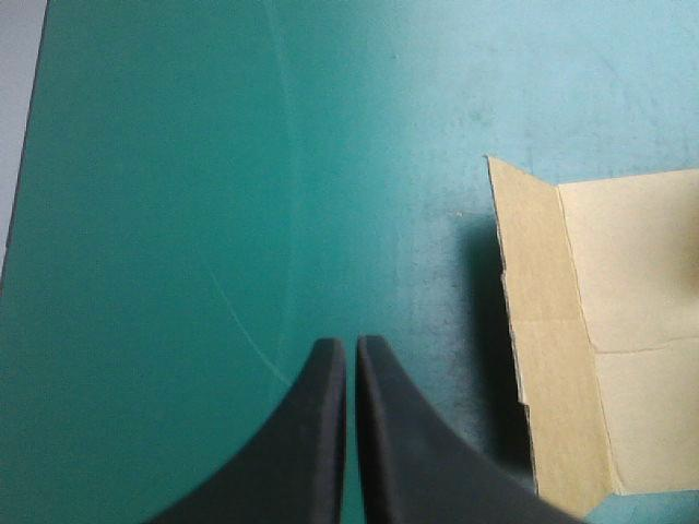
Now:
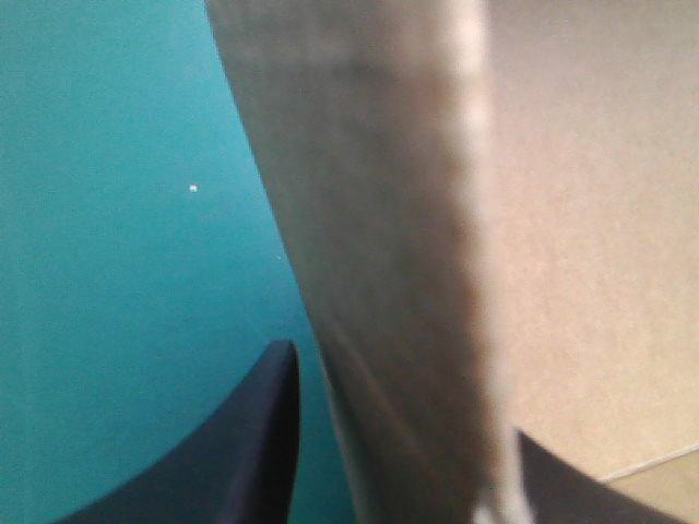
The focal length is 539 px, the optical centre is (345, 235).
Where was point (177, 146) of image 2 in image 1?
[458, 176]
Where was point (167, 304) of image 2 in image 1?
[421, 308]
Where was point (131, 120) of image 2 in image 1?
[423, 146]
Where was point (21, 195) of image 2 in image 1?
[315, 185]
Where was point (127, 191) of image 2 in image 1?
[406, 203]
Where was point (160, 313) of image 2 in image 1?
[412, 314]
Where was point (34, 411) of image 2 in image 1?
[284, 368]
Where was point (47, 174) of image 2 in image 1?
[341, 172]
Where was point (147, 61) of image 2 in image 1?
[448, 101]
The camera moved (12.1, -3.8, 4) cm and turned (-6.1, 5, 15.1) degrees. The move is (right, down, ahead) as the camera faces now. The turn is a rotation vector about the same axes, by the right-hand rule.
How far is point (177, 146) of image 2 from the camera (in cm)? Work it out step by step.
Match in image 1: (458, 176)
Lens distortion: small
Without the rotation = (458, 176) rotated by (6.1, -5, -15.1) degrees = (385, 97)
Disparity in x = 385 − 177 = 208 px
Pixels from centre = 385 − 345 = 40 px
Depth = (focal length × move right − pixels from centre × move ahead) / disparity = (539 × 12.1 − 40 × 4) / 208 = (6521.9 − 160) / 208 = 6361.9 / 208 = 30.6 cm
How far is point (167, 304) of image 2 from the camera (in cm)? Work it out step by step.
Match in image 1: (421, 308)
Lens distortion: small
Without the rotation = (421, 308) rotated by (6.1, -5, -15.1) degrees = (382, 235)
Disparity in x = 382 − 167 = 215 px
Pixels from centre = 382 − 345 = 37 px
Depth = (focal length × move right − pixels from centre × move ahead) / disparity = (539 × 12.1 − 37 × 4) / 215 = (6521.9 − 148) / 215 = 6373.9 / 215 = 29.6 cm
